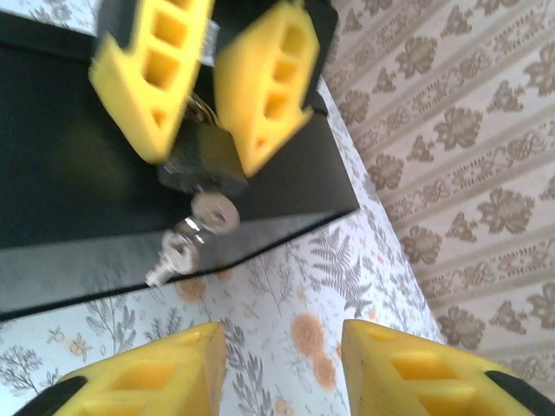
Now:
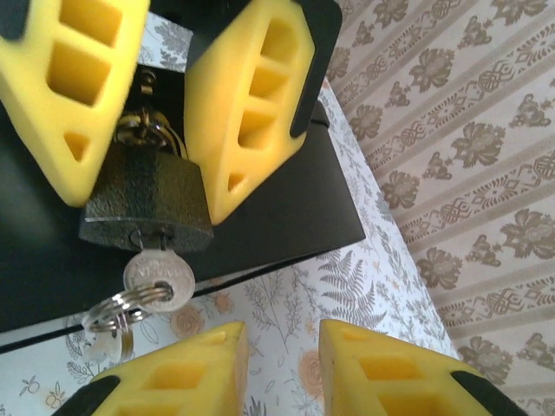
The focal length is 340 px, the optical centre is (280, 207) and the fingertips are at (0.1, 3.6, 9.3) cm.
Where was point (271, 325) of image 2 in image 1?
[266, 291]
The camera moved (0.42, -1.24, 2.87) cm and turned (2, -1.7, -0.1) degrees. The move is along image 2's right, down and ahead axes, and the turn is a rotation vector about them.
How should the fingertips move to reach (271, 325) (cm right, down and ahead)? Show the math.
Same point in image 1: (266, 291)
Lens distortion: small
Corrected for the turn = (266, 291) rotated by (-2, 1.7, 0.1) degrees = (276, 304)
Shift in y = 304 - 325 = -21 px
Pixels from centre = 304 - 207 = 97 px
Depth = (focal length * move down - pixels from centre * move ahead) / shift = (340 * (-1.24) - 97 * 2.87) / (-21) = (-421.6 - 278.39) / (-21) = -699.99 / (-21) = 33.3 cm
Right of the camera = (x - centre x) * depth / focal length = (271 - 280) * 33.3 / 340 = -0.9 cm
Down from the camera = (y - centre y) * depth / focal length = (325 - 207) * 33.3 / 340 = 11.6 cm
From the fingertips = (right, down, depth) - fingertips = (-0.9, 11.6, 33.3) - (0.1, 3.6, 9.3) = (-1.0, 8.0, 24.0) cm
Is that point where the fingertips would close? no
